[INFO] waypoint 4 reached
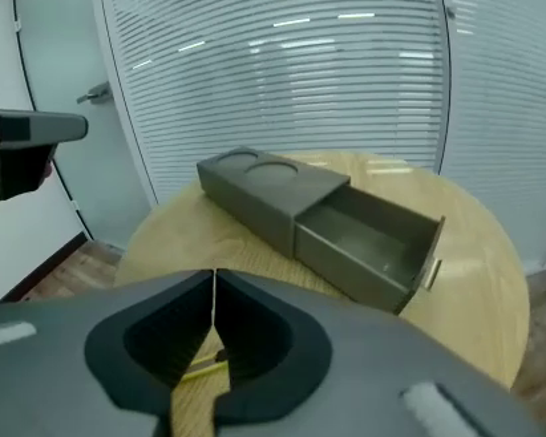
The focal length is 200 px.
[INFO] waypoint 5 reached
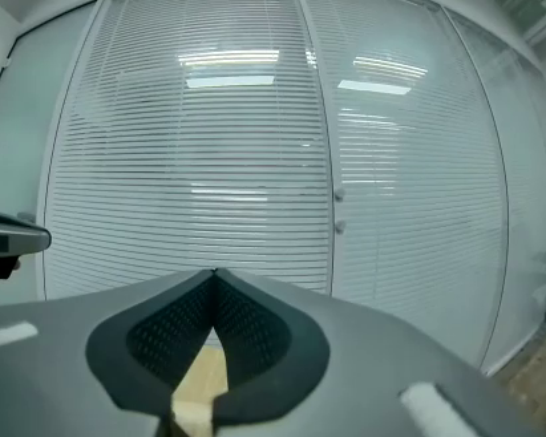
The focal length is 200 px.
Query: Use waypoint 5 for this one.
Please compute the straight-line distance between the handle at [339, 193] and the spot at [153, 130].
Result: I'd say 661 mm.
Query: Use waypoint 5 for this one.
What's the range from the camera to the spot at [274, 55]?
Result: Approximately 609 mm.
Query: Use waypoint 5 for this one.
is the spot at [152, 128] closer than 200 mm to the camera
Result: no
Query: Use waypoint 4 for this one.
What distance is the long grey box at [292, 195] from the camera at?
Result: 245 mm from the camera.
